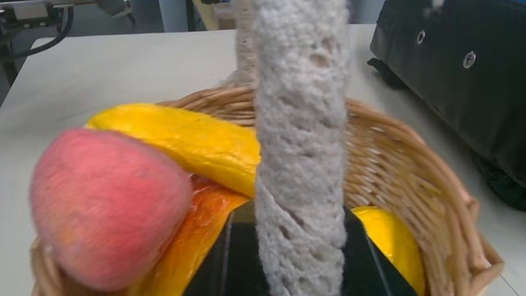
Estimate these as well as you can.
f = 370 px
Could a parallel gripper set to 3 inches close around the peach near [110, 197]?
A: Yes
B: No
A
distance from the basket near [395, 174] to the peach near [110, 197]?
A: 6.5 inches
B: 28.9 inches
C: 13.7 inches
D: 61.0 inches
A
